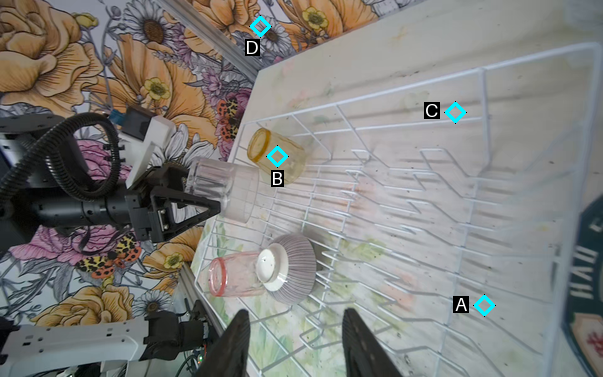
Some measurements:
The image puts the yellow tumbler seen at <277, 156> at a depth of 383 millimeters.
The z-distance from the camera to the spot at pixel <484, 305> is 212 millimeters.
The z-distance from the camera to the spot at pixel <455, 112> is 276 millimeters.
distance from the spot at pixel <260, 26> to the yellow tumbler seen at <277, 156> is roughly 444 millimeters
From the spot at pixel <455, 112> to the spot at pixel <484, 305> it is 217 millimeters.
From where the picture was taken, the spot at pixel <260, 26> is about 595 millimeters away.
